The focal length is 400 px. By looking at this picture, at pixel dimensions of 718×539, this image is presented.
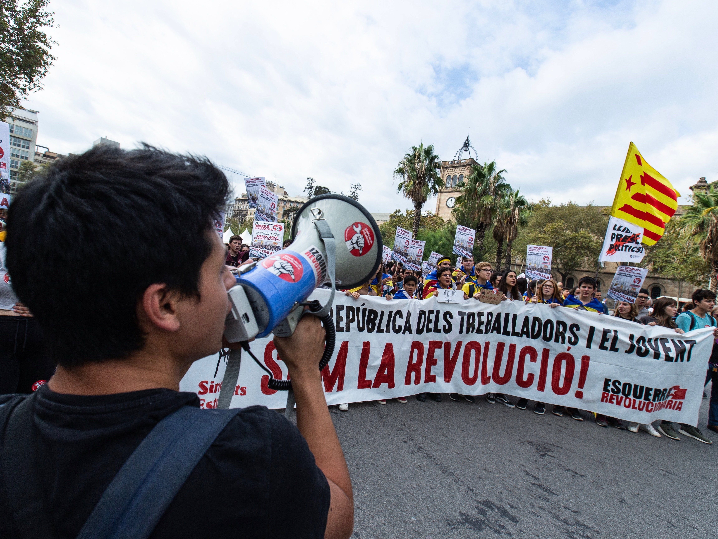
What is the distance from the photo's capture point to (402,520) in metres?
2.47

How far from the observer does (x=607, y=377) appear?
4.76 metres

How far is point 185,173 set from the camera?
69 cm

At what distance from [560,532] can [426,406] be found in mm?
2120

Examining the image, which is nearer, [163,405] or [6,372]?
[163,405]

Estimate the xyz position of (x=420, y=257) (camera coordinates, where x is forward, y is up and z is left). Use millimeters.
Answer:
(10137, 307, -1527)

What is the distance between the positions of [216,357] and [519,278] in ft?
18.4

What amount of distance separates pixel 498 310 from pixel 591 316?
3.54 feet

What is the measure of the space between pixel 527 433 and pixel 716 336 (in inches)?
103

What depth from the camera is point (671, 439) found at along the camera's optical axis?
4.52 meters

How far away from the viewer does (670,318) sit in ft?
16.9

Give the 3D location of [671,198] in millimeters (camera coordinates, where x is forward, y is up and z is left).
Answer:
(6235, 1084, -4740)

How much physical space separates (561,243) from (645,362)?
33.6m

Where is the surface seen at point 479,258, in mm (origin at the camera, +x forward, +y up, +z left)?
(34465, 908, -10195)

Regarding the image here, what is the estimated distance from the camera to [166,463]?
549 mm

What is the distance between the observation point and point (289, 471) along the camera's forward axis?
65 cm

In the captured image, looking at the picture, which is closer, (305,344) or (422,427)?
(305,344)

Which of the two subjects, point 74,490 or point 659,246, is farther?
point 659,246

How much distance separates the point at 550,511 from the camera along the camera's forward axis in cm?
275

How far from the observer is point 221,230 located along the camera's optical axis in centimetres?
224

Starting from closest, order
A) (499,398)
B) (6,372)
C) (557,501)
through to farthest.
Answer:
(6,372)
(557,501)
(499,398)

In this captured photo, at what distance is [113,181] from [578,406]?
5395 millimetres

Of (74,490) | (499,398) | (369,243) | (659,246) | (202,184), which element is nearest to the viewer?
(74,490)
